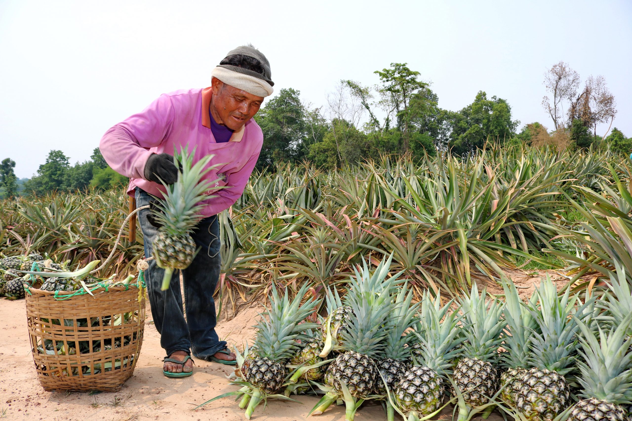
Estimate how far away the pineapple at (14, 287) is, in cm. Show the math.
Opposite edges: (14, 279), (14, 299)
Physical span ≈ 26.1 cm
Span in the image = 299 − 279 = 20 px
Focal length ≈ 400 px
Depth = focal length × physical span / span in the image = 400 × 26.1 / 20 = 522.0 cm
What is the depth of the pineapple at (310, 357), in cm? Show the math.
Opposite edges: (314, 338), (314, 380)
Physical span ≈ 23.4 cm
Span in the image = 380 − 338 = 42 px
Depth = focal length × physical span / span in the image = 400 × 23.4 / 42 = 222.9 cm
